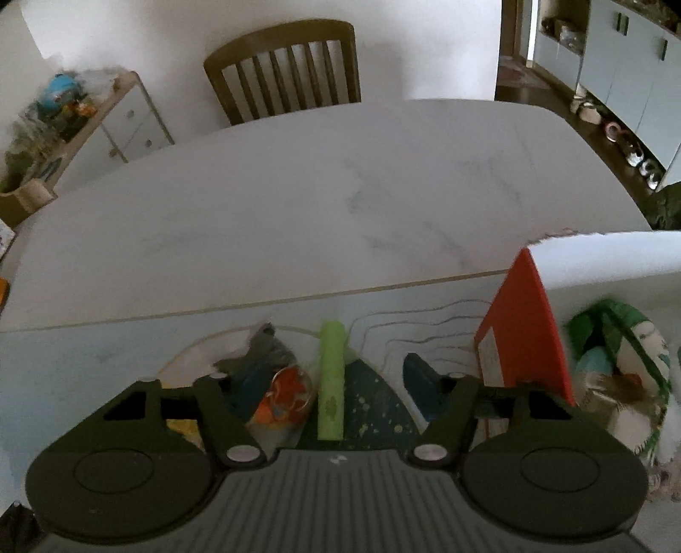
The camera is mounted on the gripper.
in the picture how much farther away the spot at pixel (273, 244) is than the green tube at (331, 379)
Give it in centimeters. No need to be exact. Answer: Depth difference is 9 cm.
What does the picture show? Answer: A gripper faces a pale marbled table with a green stick-like object, a patterned mat and an open box, with a wooden chair and cabinets beyond.
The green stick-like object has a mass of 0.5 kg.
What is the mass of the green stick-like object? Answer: 0.5 kg
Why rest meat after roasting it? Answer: Resting lets the juices settle so that less is lost when the meat is cut.
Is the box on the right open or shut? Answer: The box is open, with things visible inside.
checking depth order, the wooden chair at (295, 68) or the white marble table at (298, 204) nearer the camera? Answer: The white marble table is in front.
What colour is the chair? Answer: The chair is brown.
